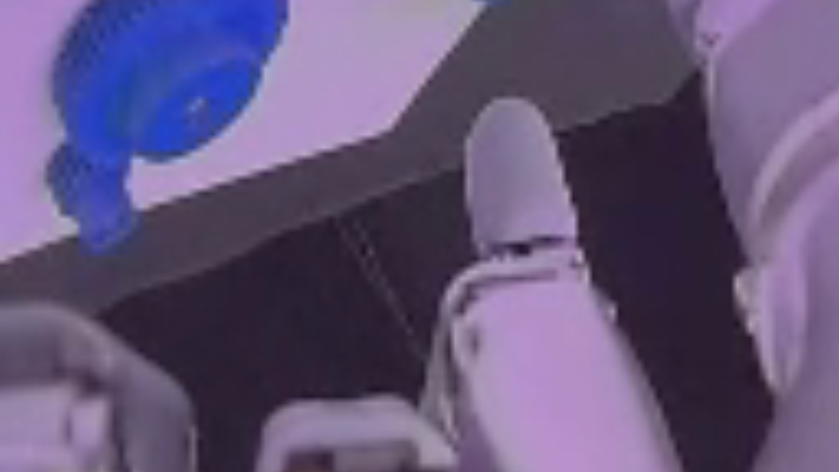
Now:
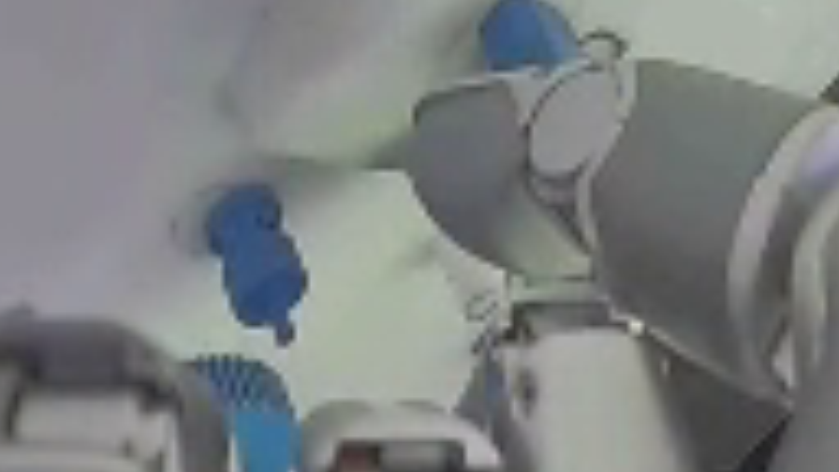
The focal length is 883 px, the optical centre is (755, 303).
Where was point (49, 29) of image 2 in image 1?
out of view
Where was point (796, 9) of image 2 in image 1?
out of view
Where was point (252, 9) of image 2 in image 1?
out of view
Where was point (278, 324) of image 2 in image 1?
out of view
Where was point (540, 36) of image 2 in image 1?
out of view
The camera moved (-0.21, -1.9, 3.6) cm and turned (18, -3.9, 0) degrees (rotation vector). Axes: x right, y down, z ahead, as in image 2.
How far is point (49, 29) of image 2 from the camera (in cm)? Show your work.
Same point in image 1: out of view, so can't triangulate
Depth ≈ 8.7 cm
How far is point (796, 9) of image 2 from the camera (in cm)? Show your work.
Same point in image 1: out of view, so can't triangulate
Depth ≈ 20.1 cm
